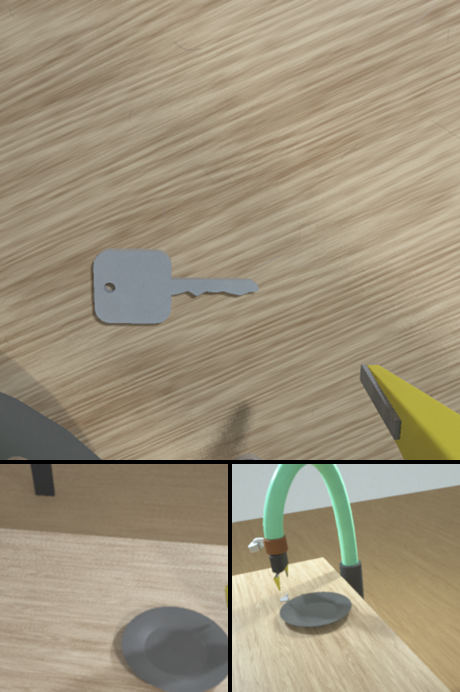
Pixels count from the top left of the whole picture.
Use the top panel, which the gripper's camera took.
The direct distance between the spot at pixel (339,255) and the key near (147,286) works out to 0.070 m.
Measured from the camera, the key near (147,286) is 0.185 m away.
From the spot at pixel (63,88) to the spot at pixel (118,378) it is 0.107 m.
The depth at the spot at pixel (118,378) is 0.197 m.
Along the camera's viewing axis, the spot at pixel (293,155) is 0.180 m out.
Of the spot at pixel (150,451) and the spot at pixel (183,140), the one sitting further away is the spot at pixel (150,451).
A string stretched from the spot at pixel (126,12) to the spot at pixel (183,140) would measure 0.044 m.
The range from the camera to the spot at pixel (339,255) is 0.190 m.
